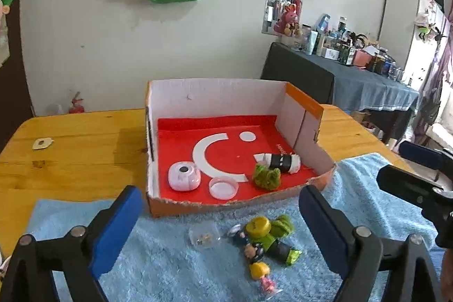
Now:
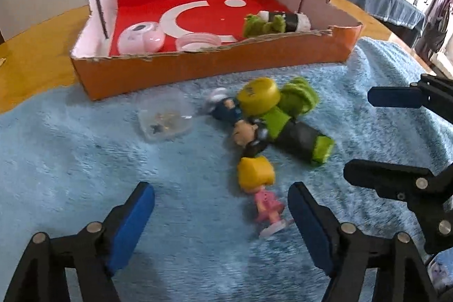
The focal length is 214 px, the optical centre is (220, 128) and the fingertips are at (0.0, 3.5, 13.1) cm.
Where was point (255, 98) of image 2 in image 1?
[256, 231]
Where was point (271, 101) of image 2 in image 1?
[265, 231]
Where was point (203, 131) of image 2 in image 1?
[227, 246]
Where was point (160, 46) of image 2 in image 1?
[198, 185]
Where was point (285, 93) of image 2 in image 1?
[274, 226]
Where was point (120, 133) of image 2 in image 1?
[177, 243]
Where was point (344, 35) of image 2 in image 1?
[319, 180]
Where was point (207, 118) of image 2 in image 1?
[229, 239]
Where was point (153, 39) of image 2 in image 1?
[194, 180]
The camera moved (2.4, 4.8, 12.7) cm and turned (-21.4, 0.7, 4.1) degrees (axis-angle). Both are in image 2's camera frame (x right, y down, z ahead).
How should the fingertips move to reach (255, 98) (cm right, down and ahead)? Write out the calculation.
Same point in image 1: (256, 231)
Lens distortion: too large to triangulate
Estimated depth ~ 14.5 cm
Right of the camera = (x - centre x) * depth / focal length = (255 - 220) * 14.5 / 214 = 2.4 cm
Down from the camera = (y - centre y) * depth / focal length = (98 - 128) * 14.5 / 214 = -2.0 cm
Offset = (right, down, depth) - fingertips = (2.4, -2.0, 14.5) - (0.0, 3.5, 13.1) = (2.4, -5.5, 1.4) cm
Between the fingers? no
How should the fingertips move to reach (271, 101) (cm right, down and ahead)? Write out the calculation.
Same point in image 1: (265, 231)
Lens distortion: too large to triangulate
Estimated depth ~ 14.5 cm
Right of the camera = (x - centre x) * depth / focal length = (271 - 220) * 14.5 / 214 = 3.5 cm
Down from the camera = (y - centre y) * depth / focal length = (101 - 128) * 14.5 / 214 = -1.8 cm
Offset = (right, down, depth) - fingertips = (3.5, -1.8, 14.5) - (0.0, 3.5, 13.1) = (3.5, -5.3, 1.4) cm
Between the fingers? no
